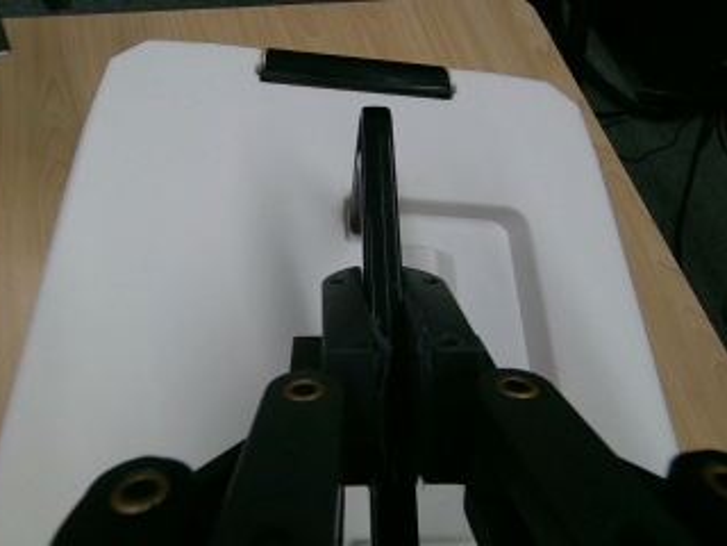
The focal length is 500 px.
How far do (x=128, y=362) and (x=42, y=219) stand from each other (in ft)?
0.92

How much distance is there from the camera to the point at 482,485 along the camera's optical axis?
0.07 metres

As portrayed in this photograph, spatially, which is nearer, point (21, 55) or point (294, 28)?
point (21, 55)

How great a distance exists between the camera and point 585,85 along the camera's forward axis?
144.8cm

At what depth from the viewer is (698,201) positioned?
137.1cm

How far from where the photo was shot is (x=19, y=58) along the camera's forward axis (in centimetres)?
37.6

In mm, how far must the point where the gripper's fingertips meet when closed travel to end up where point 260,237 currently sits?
53

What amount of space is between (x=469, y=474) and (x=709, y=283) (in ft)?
4.79

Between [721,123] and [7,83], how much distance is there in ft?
5.84

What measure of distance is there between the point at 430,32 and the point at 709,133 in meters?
1.38

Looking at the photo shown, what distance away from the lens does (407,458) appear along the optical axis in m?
0.08

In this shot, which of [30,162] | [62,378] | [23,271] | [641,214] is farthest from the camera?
[641,214]

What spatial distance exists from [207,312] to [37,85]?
35.8 centimetres

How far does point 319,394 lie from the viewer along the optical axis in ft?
0.23

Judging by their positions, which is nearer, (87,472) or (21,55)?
(87,472)

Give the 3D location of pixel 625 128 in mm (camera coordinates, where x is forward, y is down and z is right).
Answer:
(1428, -408, 739)

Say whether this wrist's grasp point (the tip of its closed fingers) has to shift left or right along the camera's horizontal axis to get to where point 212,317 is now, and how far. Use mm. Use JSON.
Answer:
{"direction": "left", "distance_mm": 43}

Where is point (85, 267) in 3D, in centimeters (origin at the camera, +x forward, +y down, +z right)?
(12.4, -0.1, -7.2)

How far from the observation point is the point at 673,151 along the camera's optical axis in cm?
143.0

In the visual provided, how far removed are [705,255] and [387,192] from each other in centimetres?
147.4

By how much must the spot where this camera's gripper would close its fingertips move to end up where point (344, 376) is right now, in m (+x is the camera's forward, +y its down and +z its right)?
(-0.037, 0.009, -0.006)

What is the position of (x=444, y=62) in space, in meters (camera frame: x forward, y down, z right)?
(0.469, -0.198, 0.075)

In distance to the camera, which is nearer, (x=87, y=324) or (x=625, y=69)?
(x=87, y=324)

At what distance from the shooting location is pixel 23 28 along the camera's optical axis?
387 mm

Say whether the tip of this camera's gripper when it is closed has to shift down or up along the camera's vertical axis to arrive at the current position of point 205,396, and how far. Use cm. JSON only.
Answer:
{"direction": "down", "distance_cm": 2.3}

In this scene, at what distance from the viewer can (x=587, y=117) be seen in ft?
1.58

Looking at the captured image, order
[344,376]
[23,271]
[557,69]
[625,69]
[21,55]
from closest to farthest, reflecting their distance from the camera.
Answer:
[344,376]
[23,271]
[21,55]
[557,69]
[625,69]
